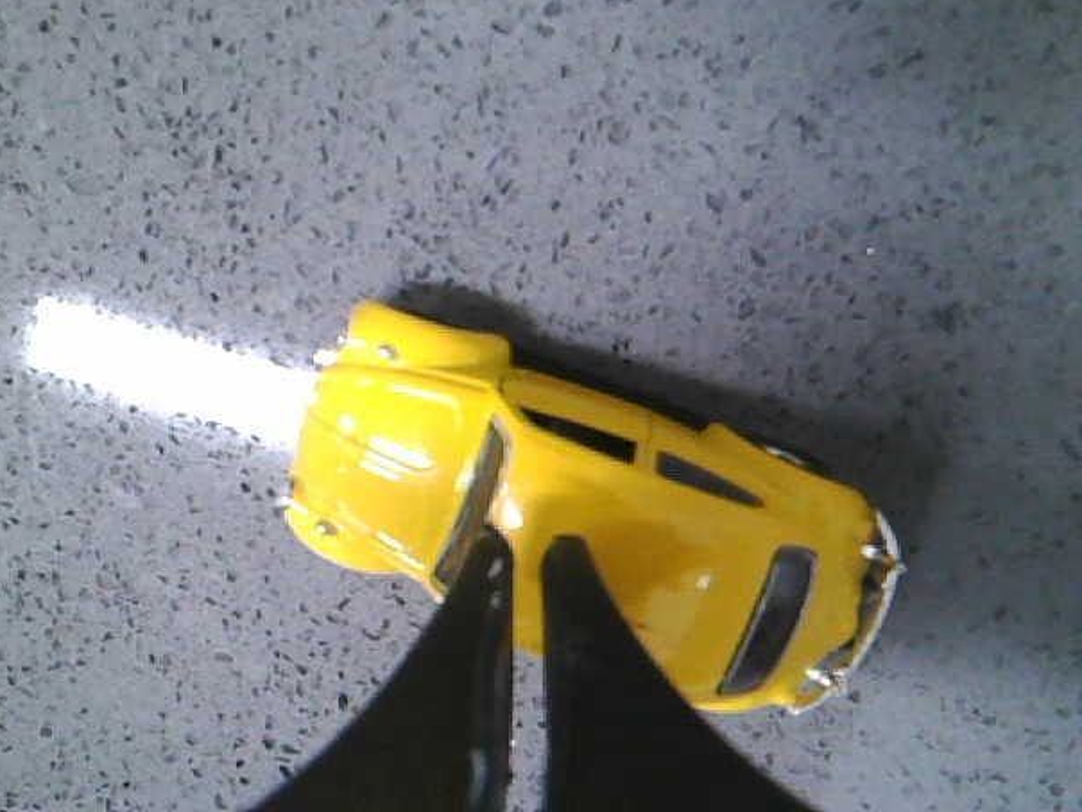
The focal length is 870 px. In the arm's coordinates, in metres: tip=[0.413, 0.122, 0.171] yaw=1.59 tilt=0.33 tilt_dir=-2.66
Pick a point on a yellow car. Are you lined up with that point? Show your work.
Yellow car: at (749, 569)
Going straight down, the gripper lands at: (532, 571)
Error right in the picture ≈ 0.033 m
Error up in the picture ≈ -0.002 m
Picture right, in the arm's axes = (cos(yaw), sin(yaw)) = (cos(1.59), sin(1.59)) = (-0.019, 1.000)
Picture up, in the arm's axes = (-sin(yaw), cos(yaw)) = (-1.000, -0.019)
Move = error right · picture right + error up · picture up = 0.033 · (-0.019, 1.000) + (-0.002) · (-1.000, -0.019) = (0.001, 0.033) m
New position = tip + move = (0.413, 0.122) + (0.001, 0.033) = (0.414, 0.155) m
Length of the move = √(0.001² + 0.033²) = 0.033 m
Lined up (within 0.02 m)? 0.033 ≥ 0.02, so no
